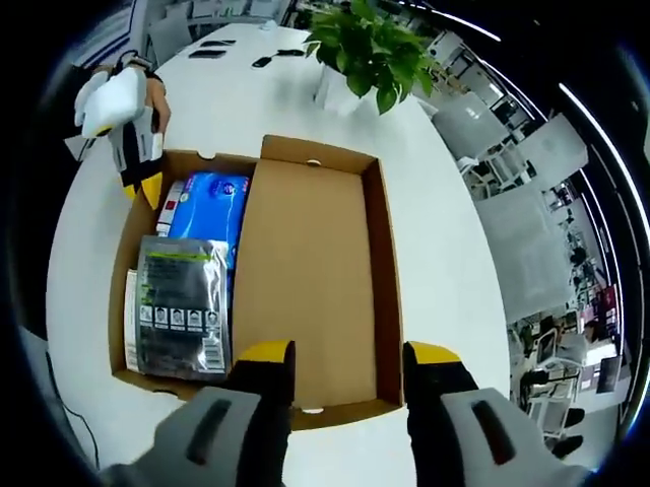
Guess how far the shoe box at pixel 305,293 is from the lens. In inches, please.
8.4 in.
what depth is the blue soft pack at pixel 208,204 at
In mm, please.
Depth: 239 mm.
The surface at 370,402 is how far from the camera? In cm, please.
Its depth is about 18.5 cm.
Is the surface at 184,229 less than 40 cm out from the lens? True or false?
true
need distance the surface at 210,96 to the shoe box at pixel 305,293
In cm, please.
It comes to 55.0 cm.
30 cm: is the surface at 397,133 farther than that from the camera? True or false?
true
